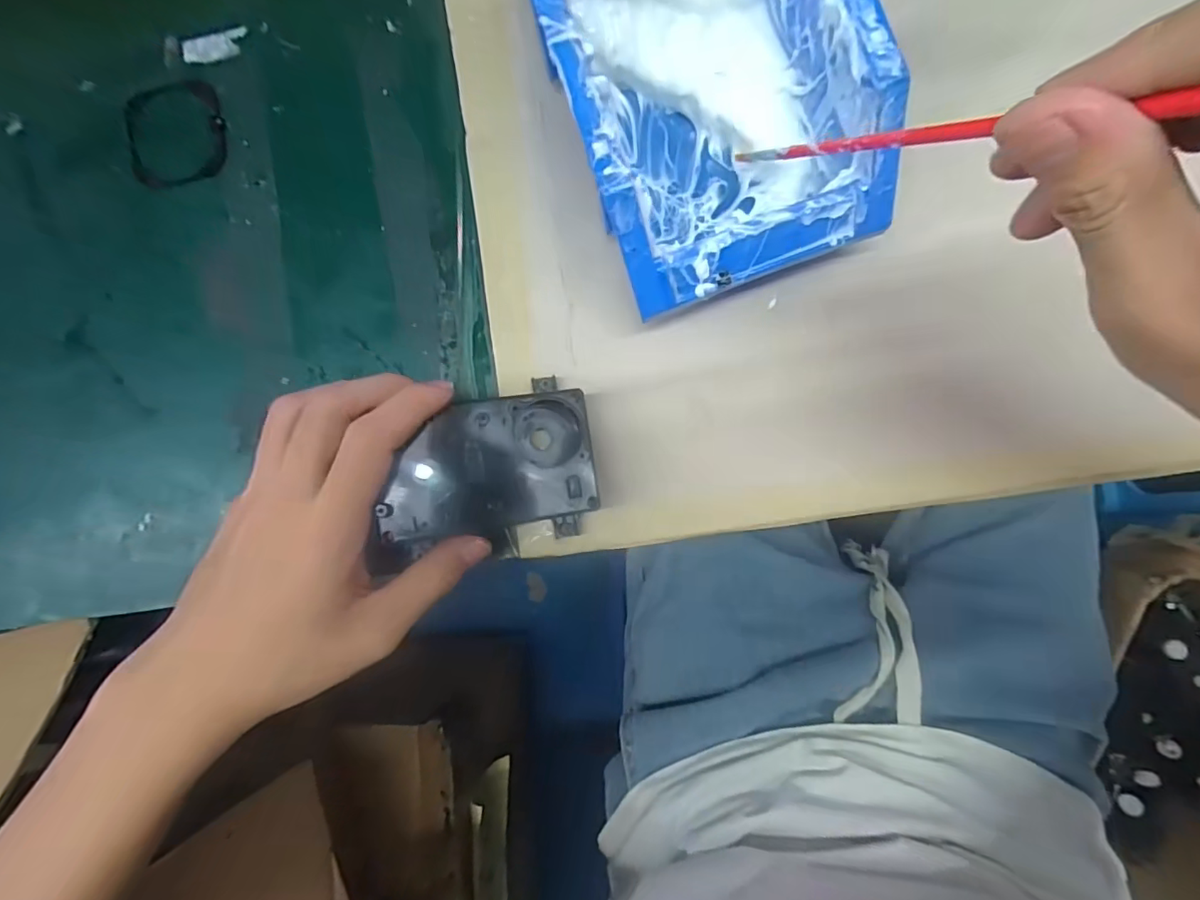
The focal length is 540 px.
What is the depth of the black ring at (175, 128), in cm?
32.2
